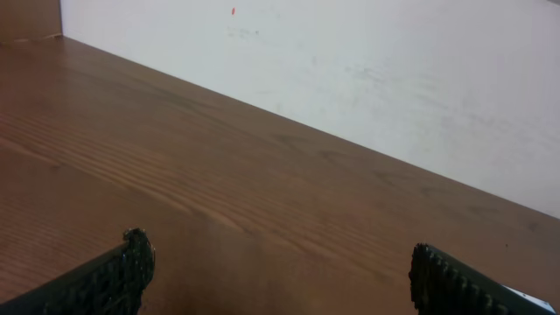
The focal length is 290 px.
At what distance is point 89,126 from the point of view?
0.386 meters

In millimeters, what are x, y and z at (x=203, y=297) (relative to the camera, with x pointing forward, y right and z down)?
(243, -67, 120)

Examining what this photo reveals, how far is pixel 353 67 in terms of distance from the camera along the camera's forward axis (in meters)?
0.555

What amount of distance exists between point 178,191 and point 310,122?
35.8cm

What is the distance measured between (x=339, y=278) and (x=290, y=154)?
240 millimetres

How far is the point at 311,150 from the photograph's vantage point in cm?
53.5

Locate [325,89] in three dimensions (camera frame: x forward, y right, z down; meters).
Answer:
(0.582, 0.090, -0.139)

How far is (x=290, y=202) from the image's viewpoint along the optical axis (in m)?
0.388

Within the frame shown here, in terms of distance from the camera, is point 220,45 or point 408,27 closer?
point 408,27

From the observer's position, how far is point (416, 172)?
604 millimetres

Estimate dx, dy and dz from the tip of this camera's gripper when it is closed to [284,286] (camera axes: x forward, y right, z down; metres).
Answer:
(0.181, 0.004, 0.092)

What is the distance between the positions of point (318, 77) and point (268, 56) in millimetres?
110

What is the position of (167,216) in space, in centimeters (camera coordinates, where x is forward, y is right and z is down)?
(30.1, -12.1, 6.2)

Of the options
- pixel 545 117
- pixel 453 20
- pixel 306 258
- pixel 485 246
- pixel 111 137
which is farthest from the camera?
pixel 545 117

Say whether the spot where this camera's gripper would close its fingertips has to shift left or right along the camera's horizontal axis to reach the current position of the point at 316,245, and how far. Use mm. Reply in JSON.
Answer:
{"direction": "right", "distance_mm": 42}

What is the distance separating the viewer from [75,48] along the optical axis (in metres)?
0.580

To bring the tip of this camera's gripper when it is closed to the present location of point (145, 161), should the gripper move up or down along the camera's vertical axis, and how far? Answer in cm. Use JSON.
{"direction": "up", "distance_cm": 2.9}

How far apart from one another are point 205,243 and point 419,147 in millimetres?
504

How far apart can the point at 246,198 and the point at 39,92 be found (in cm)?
34.9

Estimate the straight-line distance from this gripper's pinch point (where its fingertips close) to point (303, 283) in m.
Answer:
0.214

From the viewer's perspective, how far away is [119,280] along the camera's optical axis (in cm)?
8.4

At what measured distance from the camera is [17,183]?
0.276 m

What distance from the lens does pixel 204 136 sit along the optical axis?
455mm

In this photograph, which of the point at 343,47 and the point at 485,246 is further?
the point at 343,47

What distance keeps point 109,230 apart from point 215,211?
107mm

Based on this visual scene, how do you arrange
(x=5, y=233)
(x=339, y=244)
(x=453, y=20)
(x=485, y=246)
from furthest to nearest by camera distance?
(x=453, y=20)
(x=485, y=246)
(x=339, y=244)
(x=5, y=233)
